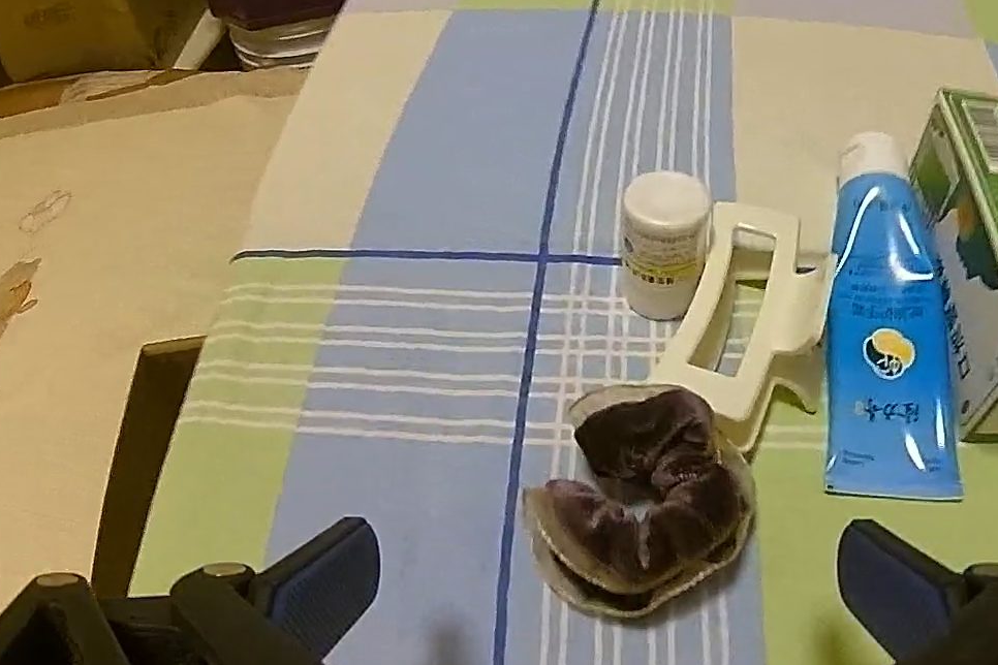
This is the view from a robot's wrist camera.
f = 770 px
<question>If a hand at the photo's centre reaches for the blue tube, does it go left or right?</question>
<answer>right</answer>
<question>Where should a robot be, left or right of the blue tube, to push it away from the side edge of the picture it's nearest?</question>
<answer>right</answer>
